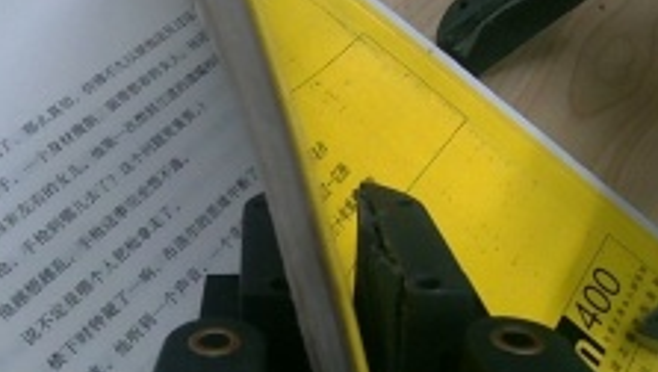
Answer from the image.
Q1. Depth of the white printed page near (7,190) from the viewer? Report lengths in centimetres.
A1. 11.7 centimetres

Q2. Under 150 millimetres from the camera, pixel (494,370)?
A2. yep

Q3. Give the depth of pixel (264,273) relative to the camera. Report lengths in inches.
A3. 3.3 inches

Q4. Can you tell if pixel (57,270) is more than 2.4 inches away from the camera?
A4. yep

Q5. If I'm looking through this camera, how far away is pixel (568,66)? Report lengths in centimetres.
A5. 20.7 centimetres

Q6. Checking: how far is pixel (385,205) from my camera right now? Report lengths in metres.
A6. 0.100 metres

